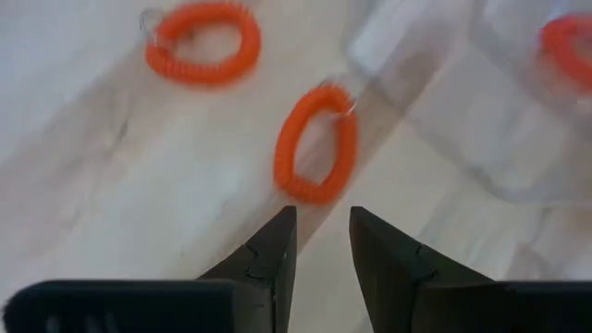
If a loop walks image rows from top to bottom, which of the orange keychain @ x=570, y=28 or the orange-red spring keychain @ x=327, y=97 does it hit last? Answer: the orange-red spring keychain
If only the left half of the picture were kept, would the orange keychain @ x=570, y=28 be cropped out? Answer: yes
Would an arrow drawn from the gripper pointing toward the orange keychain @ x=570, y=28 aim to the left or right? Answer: right
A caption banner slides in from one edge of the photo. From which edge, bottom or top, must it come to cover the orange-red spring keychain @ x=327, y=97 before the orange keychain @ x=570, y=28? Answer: bottom
